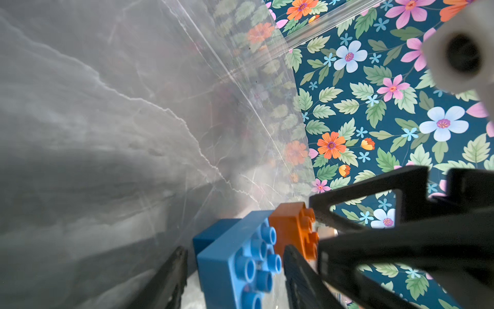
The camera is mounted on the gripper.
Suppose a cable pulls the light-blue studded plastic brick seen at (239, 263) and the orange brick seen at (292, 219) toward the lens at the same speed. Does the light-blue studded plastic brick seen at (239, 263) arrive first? yes
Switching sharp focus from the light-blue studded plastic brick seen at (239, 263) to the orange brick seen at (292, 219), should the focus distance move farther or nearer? farther
